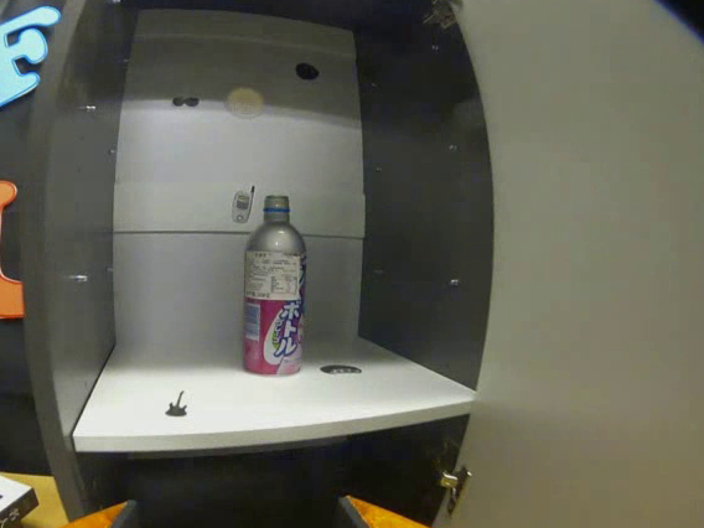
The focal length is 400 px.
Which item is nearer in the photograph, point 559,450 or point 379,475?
point 559,450

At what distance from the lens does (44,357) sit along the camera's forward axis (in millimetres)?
162

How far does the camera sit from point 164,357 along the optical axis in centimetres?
38.5

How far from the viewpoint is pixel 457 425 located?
14.01 inches

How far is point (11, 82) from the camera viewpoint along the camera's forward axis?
1.614 feet

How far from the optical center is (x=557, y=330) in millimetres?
276

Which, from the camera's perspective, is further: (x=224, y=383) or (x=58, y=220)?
(x=224, y=383)

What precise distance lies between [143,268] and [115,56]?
30.1 centimetres

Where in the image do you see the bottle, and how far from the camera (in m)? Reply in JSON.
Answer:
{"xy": [273, 286], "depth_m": 0.366}

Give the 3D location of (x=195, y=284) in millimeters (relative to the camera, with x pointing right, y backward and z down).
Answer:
(-194, -466, 26)

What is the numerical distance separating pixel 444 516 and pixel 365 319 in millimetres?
316

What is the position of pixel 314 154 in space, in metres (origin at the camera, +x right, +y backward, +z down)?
(-0.045, -0.542, -0.177)

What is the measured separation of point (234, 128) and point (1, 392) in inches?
25.04

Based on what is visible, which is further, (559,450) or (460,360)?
(460,360)

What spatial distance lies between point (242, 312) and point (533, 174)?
387 millimetres

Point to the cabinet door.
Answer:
[614,283]

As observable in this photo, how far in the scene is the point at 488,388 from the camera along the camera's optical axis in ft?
1.083

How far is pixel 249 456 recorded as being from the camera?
1.593 feet

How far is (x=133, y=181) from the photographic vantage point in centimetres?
43.2
